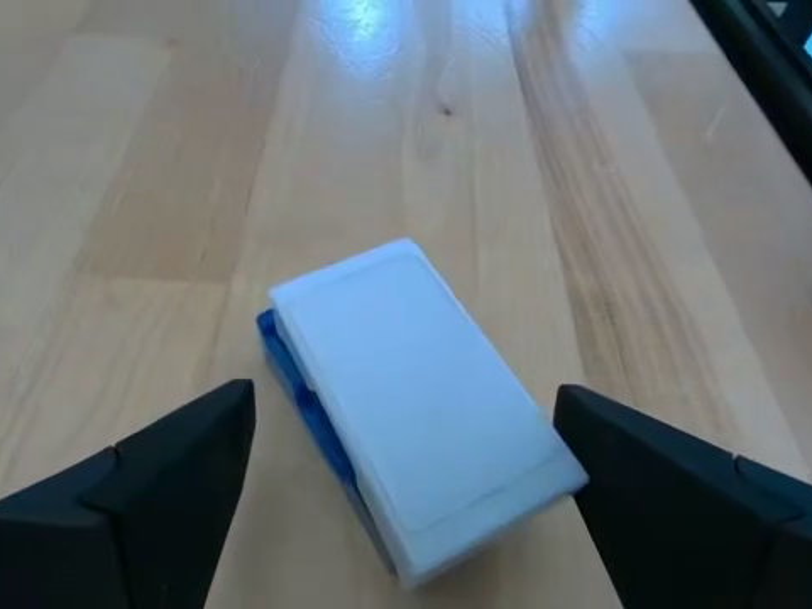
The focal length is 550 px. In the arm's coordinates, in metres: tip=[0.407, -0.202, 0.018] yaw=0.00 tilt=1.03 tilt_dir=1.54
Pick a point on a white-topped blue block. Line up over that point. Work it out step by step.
White-topped blue block: at (415, 398)
Where the gripper would land: (402, 405)
Offset right in the image ~ 0.001 m
Offset up in the image ~ -0.004 m
Image right, in the arm's axes = (cos(yaw), sin(yaw)) = (cos(0.00), sin(0.00)) = (1.000, 0.000)
Image up, in the arm's axes = (-sin(yaw), cos(yaw)) = (0.000, 1.000)
Move = offset right * image right + offset up * image up = 0.001 * (1.000, 0.000) + (-0.004) * (0.000, 1.000) = (0.001, -0.004) m
Target = tip + move = (0.407, -0.202) + (0.001, -0.004) = (0.408, -0.206) m
Distance to move = sqrt(0.001**2 + (-0.004)**2) = 0.004 m
Lined up to begin with (within 0.02 m)? 0.004 < 0.02, so yes
